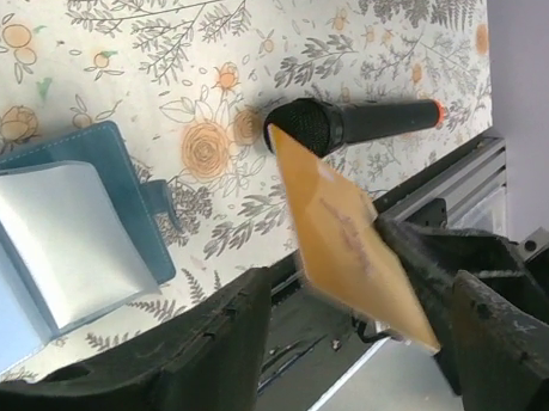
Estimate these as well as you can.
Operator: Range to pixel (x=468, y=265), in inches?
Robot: 9 inches or so.
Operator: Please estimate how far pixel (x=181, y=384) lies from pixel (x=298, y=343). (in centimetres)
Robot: Roughly 39 centimetres.
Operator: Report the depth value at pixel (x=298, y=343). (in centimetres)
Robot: Around 46 centimetres.
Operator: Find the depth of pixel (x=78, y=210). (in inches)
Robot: Approximately 11 inches.
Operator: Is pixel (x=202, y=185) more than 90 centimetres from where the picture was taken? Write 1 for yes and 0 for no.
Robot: 0
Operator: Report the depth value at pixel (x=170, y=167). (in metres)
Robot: It's roughly 0.35 metres from the lens.
